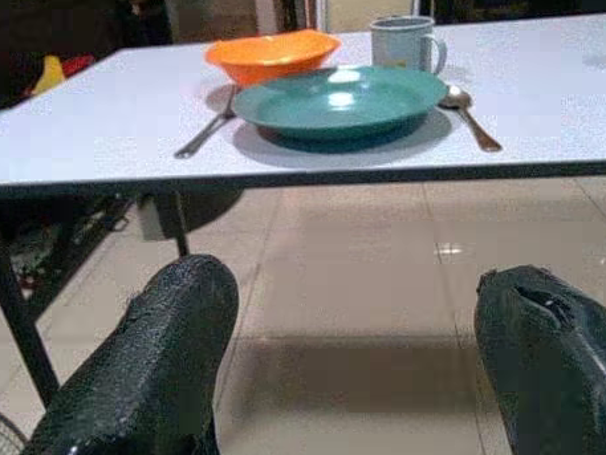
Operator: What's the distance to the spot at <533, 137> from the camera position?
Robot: around 19.9 inches
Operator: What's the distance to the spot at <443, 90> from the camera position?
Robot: around 21.6 inches
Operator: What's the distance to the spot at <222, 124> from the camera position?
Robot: around 24.2 inches
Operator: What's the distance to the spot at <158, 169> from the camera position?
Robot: around 20.4 inches
